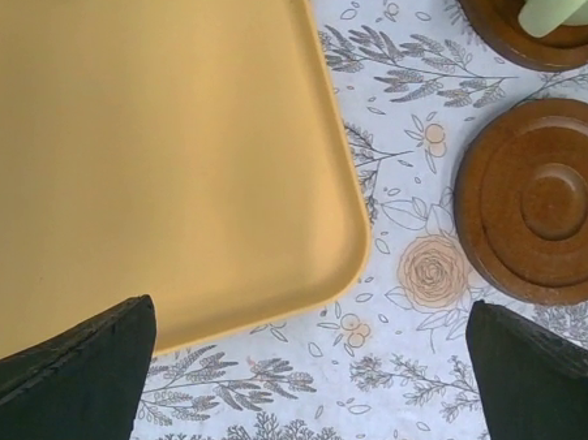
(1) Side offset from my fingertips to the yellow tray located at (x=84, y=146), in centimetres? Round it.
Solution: left by 11 centimetres
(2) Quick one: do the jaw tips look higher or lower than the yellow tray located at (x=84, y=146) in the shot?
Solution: lower
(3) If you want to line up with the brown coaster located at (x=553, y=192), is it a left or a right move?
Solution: right
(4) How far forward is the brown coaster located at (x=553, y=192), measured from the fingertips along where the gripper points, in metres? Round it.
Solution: 0.13 metres
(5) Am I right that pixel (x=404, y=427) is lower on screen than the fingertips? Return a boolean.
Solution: true
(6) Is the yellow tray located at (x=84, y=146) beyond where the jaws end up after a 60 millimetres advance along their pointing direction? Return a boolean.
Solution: true
